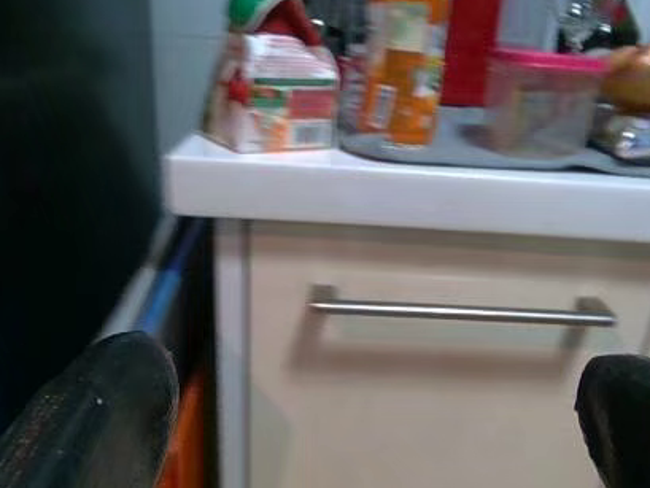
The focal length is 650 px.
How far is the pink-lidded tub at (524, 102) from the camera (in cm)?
41.1
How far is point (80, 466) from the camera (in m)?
0.07
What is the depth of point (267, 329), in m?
0.43
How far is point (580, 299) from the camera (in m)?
0.43
